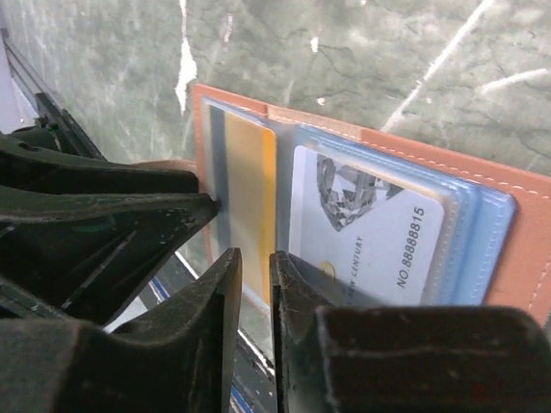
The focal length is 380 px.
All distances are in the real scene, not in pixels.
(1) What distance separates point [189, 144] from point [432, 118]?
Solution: 0.140 meters
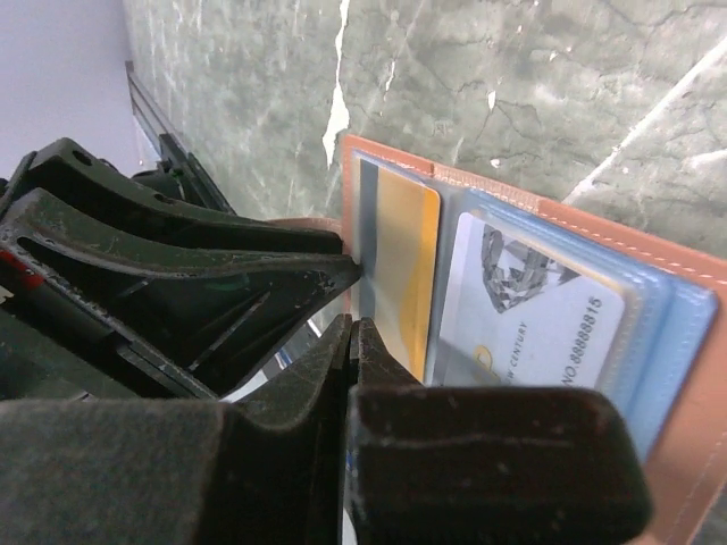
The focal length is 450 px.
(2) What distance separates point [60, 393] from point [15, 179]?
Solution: 0.075 meters
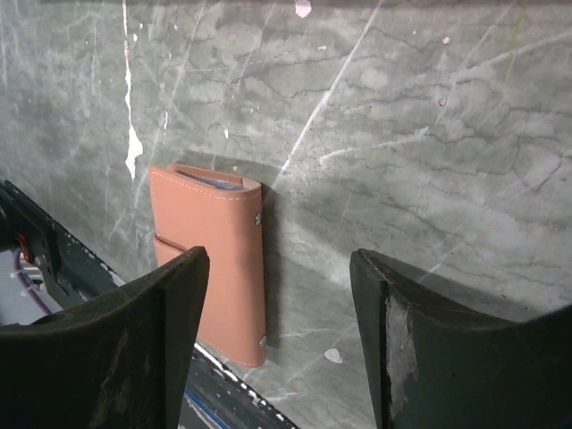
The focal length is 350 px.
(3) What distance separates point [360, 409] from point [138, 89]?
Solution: 0.218 meters
